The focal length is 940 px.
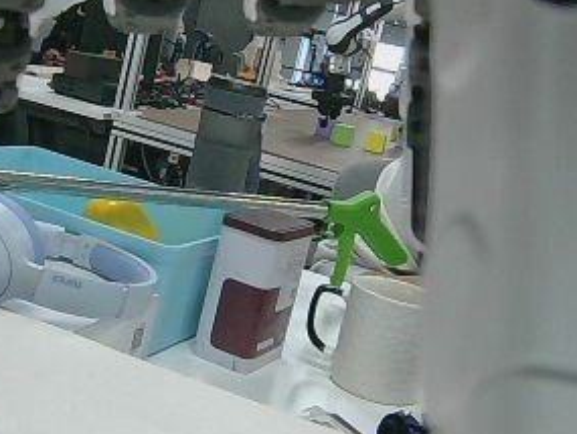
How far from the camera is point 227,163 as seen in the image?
108.1 cm

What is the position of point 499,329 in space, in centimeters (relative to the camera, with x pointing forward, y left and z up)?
(6.9, -1.5, -0.8)

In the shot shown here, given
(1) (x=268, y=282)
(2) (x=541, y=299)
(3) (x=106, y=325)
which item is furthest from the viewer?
(1) (x=268, y=282)

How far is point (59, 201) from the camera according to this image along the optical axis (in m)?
0.917

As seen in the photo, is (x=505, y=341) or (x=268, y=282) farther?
(x=268, y=282)

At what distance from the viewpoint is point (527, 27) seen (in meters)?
0.070

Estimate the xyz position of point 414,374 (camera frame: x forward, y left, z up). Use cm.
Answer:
(82.2, -10.7, -13.6)

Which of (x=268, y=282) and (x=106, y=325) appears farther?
(x=268, y=282)

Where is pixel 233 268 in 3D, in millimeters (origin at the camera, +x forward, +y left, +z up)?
(815, 48, -45)

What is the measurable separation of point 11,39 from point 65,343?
0.425m

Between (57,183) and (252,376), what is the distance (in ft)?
0.794

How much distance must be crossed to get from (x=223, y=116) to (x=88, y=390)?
61.0 cm

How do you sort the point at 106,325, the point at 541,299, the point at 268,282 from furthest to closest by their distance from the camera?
the point at 268,282 > the point at 106,325 > the point at 541,299

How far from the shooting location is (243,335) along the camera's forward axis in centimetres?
81.9

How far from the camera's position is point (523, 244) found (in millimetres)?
68

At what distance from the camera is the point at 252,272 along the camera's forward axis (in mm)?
810

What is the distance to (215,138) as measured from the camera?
1080 mm

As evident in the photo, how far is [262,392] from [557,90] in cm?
73.6

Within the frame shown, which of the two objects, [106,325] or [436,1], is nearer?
[436,1]

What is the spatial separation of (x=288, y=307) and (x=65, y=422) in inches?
16.62

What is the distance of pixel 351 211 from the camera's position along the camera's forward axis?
107.1cm

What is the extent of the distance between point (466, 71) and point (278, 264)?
2.435 feet

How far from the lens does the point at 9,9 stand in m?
0.150
